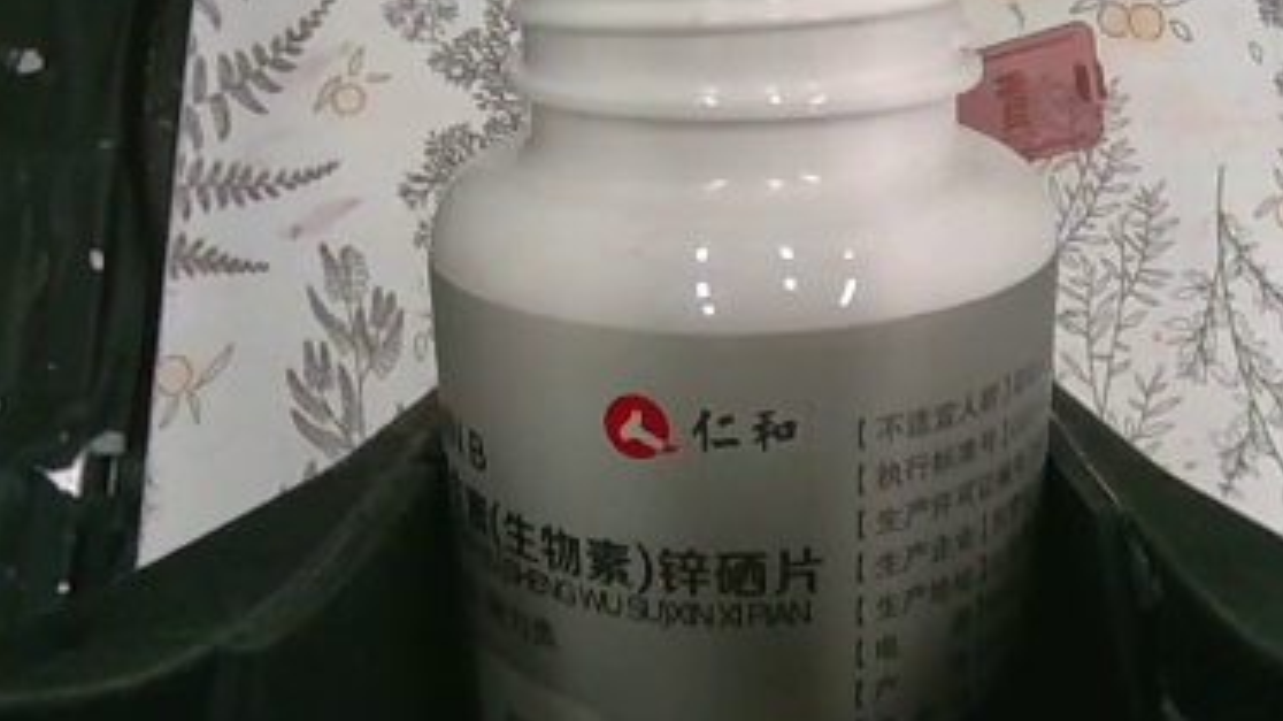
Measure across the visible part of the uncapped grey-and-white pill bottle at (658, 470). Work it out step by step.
Actual size ≈ 4.6 cm
Edges: (450, 470), (1043, 470)
Apparent size = 1043 − 450 = 593 px
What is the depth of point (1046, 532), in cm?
11.4
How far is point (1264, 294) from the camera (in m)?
0.32
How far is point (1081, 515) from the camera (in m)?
0.10
